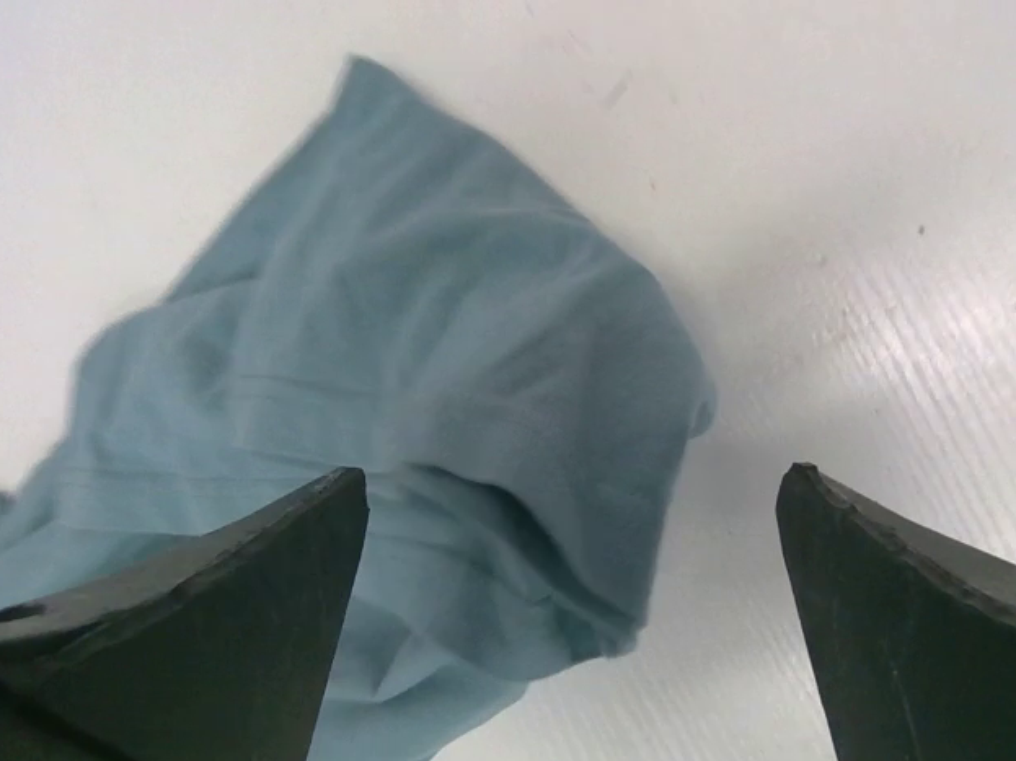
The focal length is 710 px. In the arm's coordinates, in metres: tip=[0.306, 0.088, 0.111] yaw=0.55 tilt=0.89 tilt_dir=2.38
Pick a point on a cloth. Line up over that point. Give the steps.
Cloth: at (411, 333)
Going straight down, the gripper lands at: (633, 442)
Gap right in the picture: about -0.071 m
Gap up in the picture: about 0.034 m
Picture right, in the arm's axes = (cos(yaw), sin(yaw)) = (cos(0.55), sin(0.55)) = (0.853, 0.523)
Picture up, in the arm's axes = (-sin(yaw), cos(yaw)) = (-0.523, 0.853)
Move = gap right * picture right + gap up * picture up = -0.071 * (0.853, 0.523) + 0.034 * (-0.523, 0.853) = (-0.078, -0.008) m
Goal = tip + move = (0.306, 0.088) + (-0.078, -0.008) = (0.228, 0.080) m
Length of the move = sqrt((-0.078)^2 + (-0.008)^2) = 0.078 m
Lined up already (within 0.02 m)? 0.078 >= 0.02, so no
